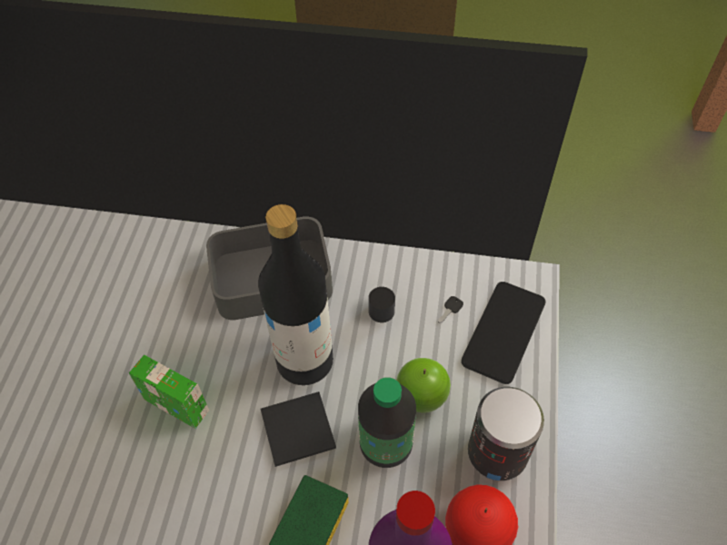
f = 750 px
So how far is the cylinder seen at (x=382, y=304) from the phone seen at (x=503, y=332), in cm? -> about 16.8 centimetres
What depth does the camera see the spot at pixel (x=269, y=267) at, in cm? -> about 80.4 centimetres
What's the depth to the cylinder seen at (x=382, y=304), in cm? -> about 99.8 centimetres
Are the camera and the can seen at (x=504, y=432) less than 100 centimetres apart? -> yep
Is the phone seen at (x=503, y=332) nearer than 70 centimetres to the camera or not? -> nope
Camera-to-spot at pixel (x=424, y=418) range, in cm? -> about 94.1 centimetres
